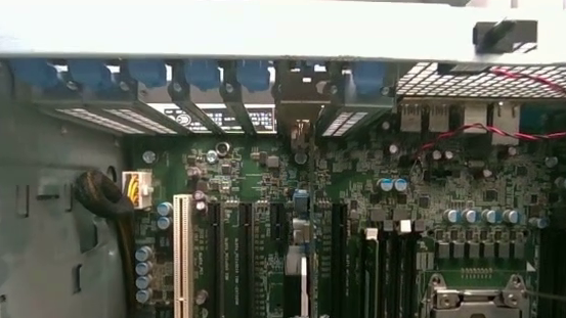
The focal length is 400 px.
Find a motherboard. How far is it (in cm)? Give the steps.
Location: (396, 231)
Edges: (135, 240), (539, 257)
Span in the image = sqrt((539 - 135)^2 + (257 - 240)^2) = 404 px
Real span ≈ 27.4 cm
Distance from the camera = focal length * real span / span in the image = 400 * 27.4 / 404 = 27.1 cm
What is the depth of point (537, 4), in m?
0.287
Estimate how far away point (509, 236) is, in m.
0.273
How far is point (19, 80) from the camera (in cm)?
15.5
